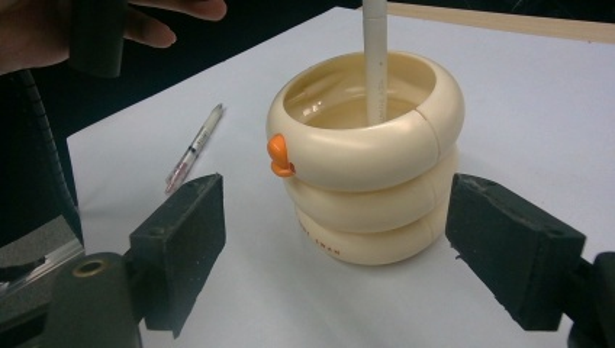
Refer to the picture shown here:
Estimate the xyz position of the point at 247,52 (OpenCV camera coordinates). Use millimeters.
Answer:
(-95, -197, 508)

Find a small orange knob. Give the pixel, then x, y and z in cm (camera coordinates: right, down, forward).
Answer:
[280,155], at (-1.2, -0.9, 14.8)

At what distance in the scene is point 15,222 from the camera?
1.132 metres

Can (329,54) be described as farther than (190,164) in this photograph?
Yes

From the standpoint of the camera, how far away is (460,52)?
357mm

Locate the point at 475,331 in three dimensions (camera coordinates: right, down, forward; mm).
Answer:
(84, 78, 155)

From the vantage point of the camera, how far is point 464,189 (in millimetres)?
87

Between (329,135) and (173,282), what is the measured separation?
8.6cm

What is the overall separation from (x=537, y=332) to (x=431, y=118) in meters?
0.115

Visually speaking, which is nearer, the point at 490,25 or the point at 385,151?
the point at 385,151

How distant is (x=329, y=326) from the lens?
17.2 centimetres

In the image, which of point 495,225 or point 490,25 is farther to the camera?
point 490,25

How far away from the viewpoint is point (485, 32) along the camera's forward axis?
37.9 cm

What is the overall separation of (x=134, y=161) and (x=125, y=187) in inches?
1.68

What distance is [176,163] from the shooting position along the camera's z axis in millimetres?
325

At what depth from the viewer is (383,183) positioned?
0.456ft

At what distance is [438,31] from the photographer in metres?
0.412

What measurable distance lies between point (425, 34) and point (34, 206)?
1367 mm
